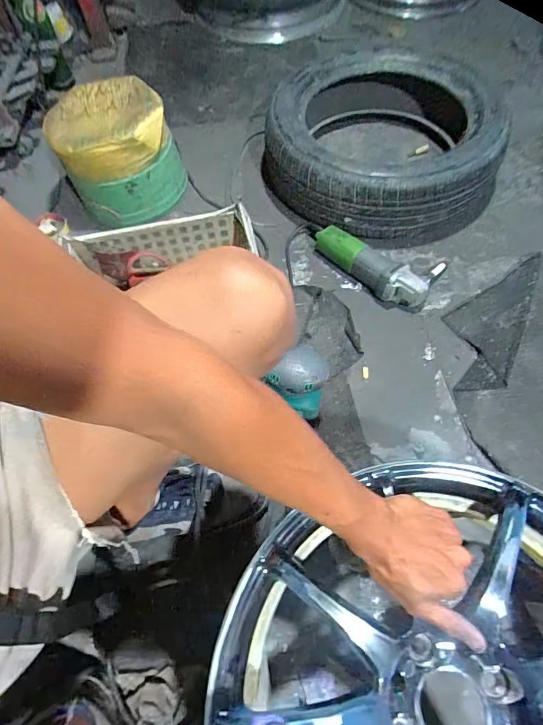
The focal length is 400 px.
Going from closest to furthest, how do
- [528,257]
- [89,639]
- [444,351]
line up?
[89,639]
[444,351]
[528,257]

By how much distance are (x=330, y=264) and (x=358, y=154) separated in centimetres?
41.7

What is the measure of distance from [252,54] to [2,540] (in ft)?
4.94

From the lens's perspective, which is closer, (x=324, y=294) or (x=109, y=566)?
(x=109, y=566)

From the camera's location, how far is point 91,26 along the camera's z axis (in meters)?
1.24

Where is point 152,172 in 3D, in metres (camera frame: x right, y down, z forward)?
(-0.250, -0.398, 0.836)

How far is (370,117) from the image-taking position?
1.10 metres

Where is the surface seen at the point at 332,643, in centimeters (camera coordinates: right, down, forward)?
(7.9, 36.4, 51.8)

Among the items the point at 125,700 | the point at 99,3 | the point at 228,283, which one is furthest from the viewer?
the point at 99,3

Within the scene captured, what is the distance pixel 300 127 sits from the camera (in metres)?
0.83

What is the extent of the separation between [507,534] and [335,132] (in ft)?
3.49

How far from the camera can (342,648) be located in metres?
0.51

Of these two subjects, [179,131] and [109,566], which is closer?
[109,566]

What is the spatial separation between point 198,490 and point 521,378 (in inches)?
22.33

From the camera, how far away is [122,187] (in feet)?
2.77

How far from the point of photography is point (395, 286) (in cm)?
74.0

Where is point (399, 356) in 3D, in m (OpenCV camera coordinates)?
(0.231, -0.011, 0.723)

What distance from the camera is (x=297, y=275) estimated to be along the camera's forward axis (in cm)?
83.4

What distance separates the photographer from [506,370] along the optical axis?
693mm

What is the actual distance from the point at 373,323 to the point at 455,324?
152mm

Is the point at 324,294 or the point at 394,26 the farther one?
the point at 394,26

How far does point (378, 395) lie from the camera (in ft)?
2.27

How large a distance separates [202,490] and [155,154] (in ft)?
2.19
